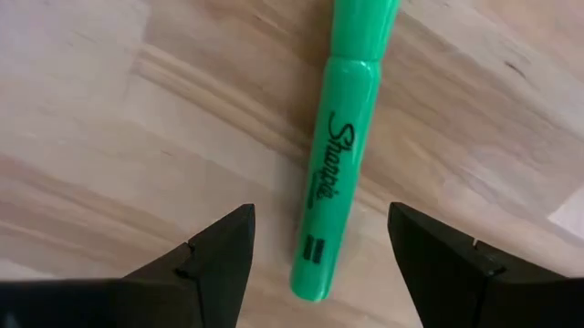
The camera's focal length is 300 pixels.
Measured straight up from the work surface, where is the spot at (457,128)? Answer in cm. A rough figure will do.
0
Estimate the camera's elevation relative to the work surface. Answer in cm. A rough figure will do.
11
